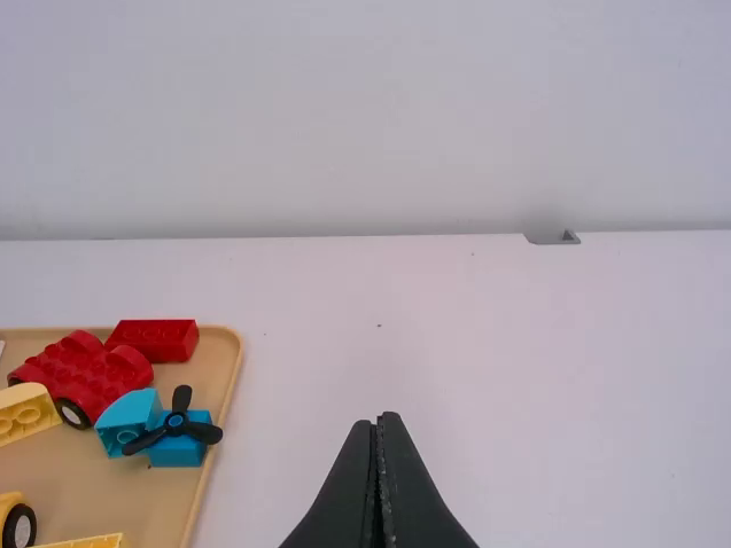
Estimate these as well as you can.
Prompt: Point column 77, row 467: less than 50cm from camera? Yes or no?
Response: Yes.

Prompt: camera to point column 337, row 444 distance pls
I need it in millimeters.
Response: Approx. 311mm.

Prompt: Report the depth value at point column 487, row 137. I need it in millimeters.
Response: Approx. 532mm.

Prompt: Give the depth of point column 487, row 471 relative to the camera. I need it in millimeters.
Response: Approx. 292mm.

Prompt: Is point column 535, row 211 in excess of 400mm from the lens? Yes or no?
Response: Yes.

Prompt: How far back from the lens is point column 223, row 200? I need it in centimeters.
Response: Approx. 56.4cm.

